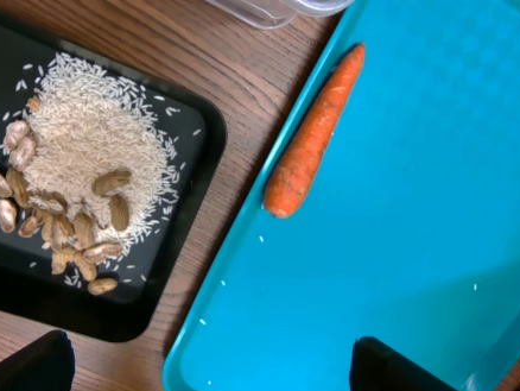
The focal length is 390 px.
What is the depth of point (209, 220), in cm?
30.0
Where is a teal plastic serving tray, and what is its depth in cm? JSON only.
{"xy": [427, 256], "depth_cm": 32.5}
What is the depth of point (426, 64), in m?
0.27
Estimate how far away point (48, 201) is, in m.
0.28
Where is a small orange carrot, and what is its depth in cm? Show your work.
Location: (292, 176)
Opposite edges: (273, 215), (359, 44)
Size in pixels = sqrt((359 - 273)^2 + (215 - 44)^2) = 191 px
Physical size: about 12.9 cm
Depth = focal length * physical size / size in pixels = 390 * 12.9 / 191 = 26.3 cm
